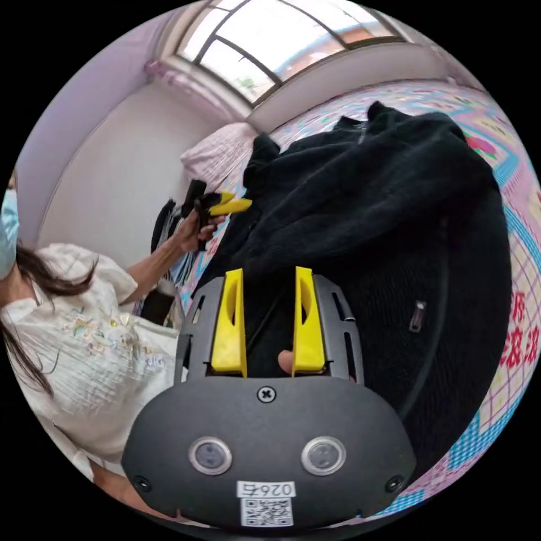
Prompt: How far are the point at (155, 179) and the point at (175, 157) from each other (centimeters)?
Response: 42.3 centimeters

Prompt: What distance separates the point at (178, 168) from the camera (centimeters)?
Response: 174.8 centimeters

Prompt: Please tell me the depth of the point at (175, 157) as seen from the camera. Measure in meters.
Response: 1.656 meters

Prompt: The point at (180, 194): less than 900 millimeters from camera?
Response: no

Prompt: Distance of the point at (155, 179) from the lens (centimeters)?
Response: 164.2 centimeters

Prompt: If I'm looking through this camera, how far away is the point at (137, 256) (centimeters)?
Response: 185.7 centimeters

